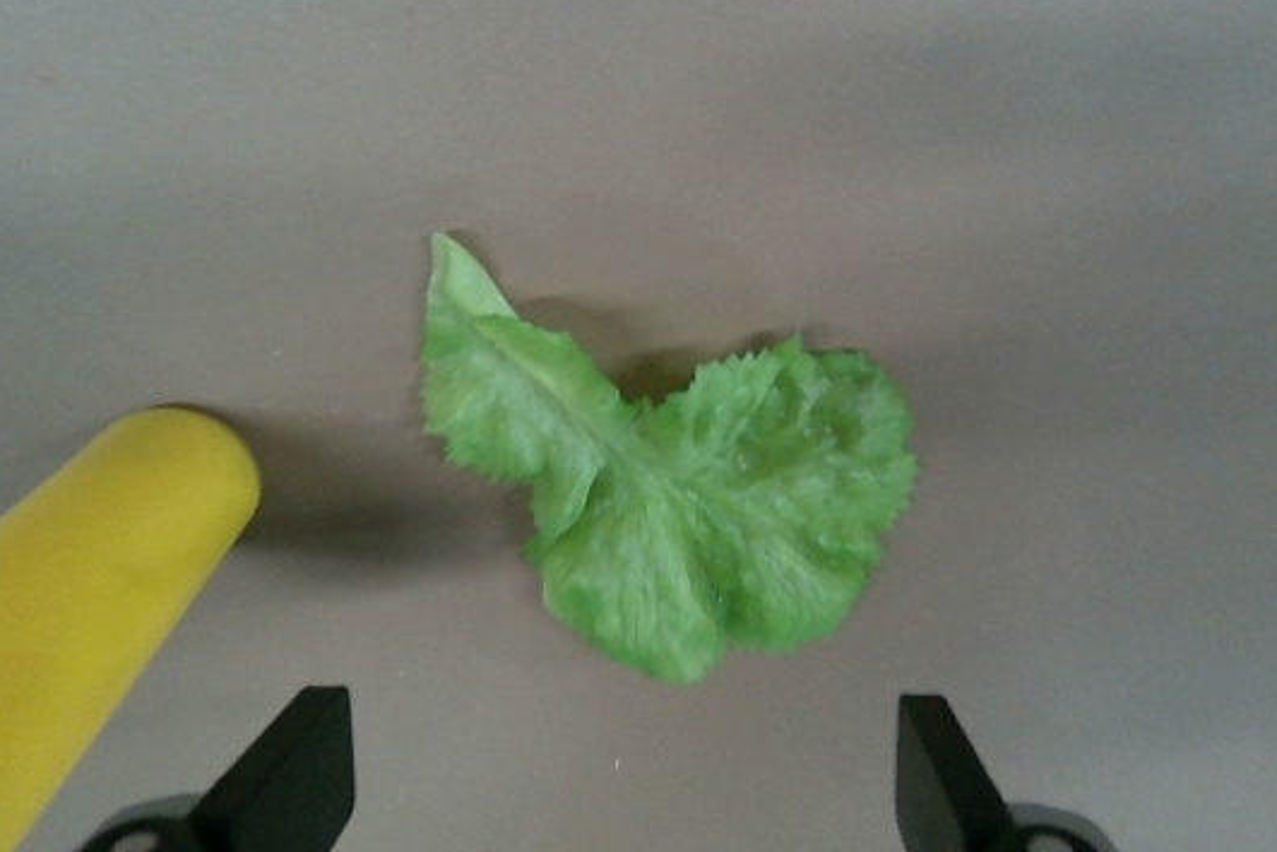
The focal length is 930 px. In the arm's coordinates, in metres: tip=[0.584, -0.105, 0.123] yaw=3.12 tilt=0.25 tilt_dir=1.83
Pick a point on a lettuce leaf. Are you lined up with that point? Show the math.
Lettuce leaf: at (713, 521)
Going straight down, the gripper lands at: (624, 446)
Gap right in the picture: about 0.026 m
Gap up in the picture: about -0.028 m
Picture right, in the arm's axes = (cos(yaw), sin(yaw)) = (cos(3.12), sin(3.12)) = (-1.000, 0.022)
Picture up, in the arm's axes = (-sin(yaw), cos(yaw)) = (-0.022, -1.000)
Move = gap right * picture right + gap up * picture up = 0.026 * (-1.000, 0.022) + (-0.028) * (-0.022, -1.000) = (-0.025, 0.029) m
Target = tip + move = (0.584, -0.105) + (-0.025, 0.029) = (0.559, -0.076) m
Distance to move = sqrt((-0.025)^2 + 0.029^2) = 0.038 m
Lined up (within 0.02 m)? 0.038 >= 0.02, so no
